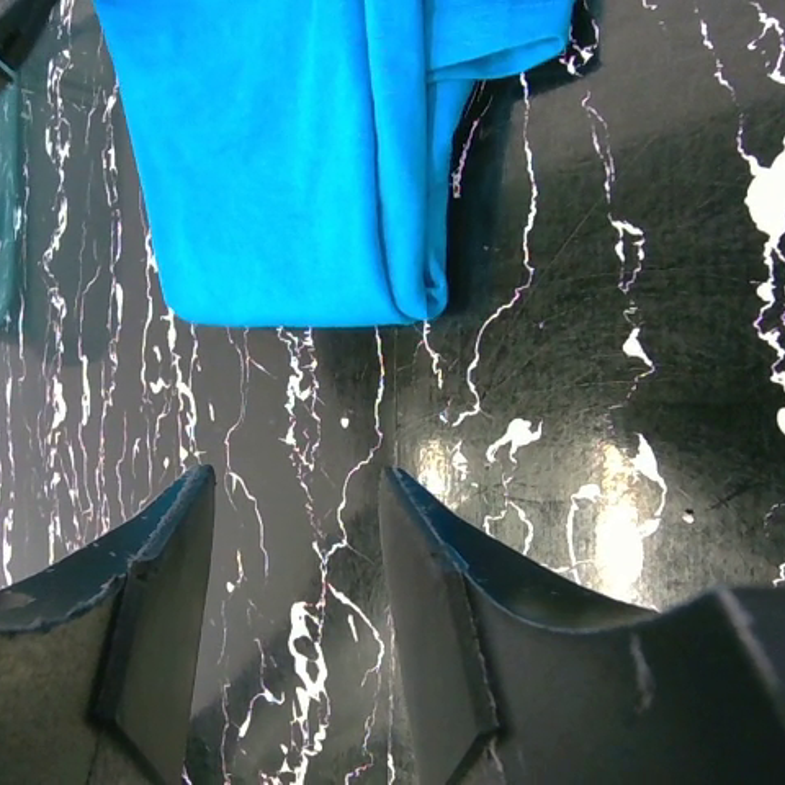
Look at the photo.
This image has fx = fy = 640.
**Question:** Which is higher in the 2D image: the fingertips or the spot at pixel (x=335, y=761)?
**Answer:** the fingertips

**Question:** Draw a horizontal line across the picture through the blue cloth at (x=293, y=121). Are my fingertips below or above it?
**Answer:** below

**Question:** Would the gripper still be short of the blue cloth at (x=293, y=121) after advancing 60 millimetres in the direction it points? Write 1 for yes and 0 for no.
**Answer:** 1

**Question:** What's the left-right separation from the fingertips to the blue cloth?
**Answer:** left: 1 millimetre

